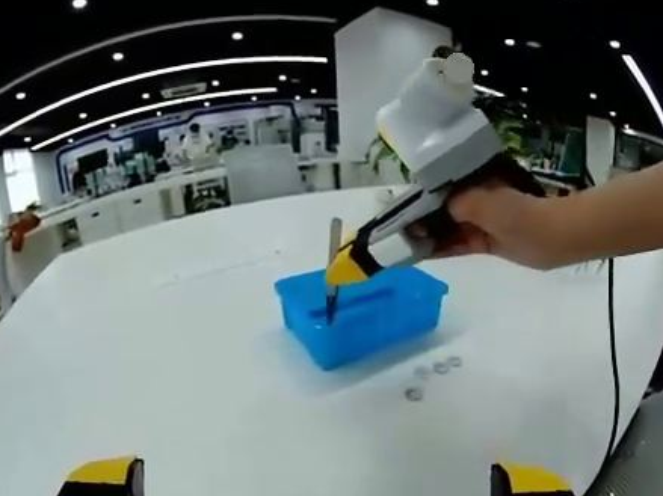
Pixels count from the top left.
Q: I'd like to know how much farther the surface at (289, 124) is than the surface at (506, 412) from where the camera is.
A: Around 493 cm
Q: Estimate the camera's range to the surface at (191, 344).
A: Around 34 cm
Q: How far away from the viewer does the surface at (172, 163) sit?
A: Around 462 cm
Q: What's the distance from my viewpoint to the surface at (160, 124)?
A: Around 445 cm
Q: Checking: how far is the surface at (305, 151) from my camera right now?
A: Around 349 cm
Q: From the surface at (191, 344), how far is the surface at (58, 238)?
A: Around 342 cm
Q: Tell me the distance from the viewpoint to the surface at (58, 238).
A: Around 245 cm
